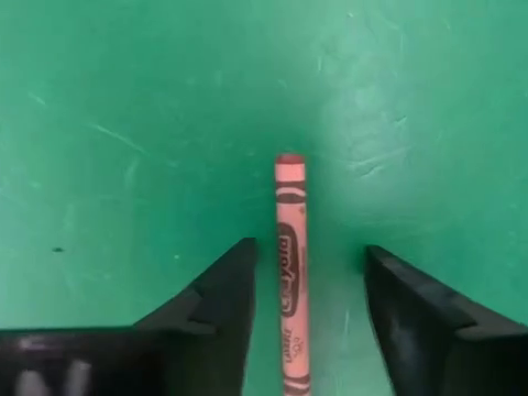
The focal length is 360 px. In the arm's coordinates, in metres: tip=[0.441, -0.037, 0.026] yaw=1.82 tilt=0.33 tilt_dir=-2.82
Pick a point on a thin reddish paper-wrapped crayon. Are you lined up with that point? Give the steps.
Thin reddish paper-wrapped crayon: pixel (292, 270)
Where the gripper would land: (311, 257)
Gap right in the image: about -0.006 m
Gap up in the image: about -0.002 m
Image right, in the arm's axes = (cos(yaw), sin(yaw)) = (cos(1.82), sin(1.82)) = (-0.247, 0.969)
Image up, in the arm's axes = (-sin(yaw), cos(yaw)) = (-0.969, -0.247)
Move = gap right * image right + gap up * image up = -0.006 * (-0.247, 0.969) + (-0.002) * (-0.969, -0.247) = (0.003, -0.005) m
New position = tip + move = (0.441, -0.037) + (0.003, -0.005) = (0.444, -0.042) m
Length of the move = sqrt(0.003^2 + (-0.005)^2) = 0.006 m
Lined up (within 0.02 m)? 0.006 < 0.02, so yes
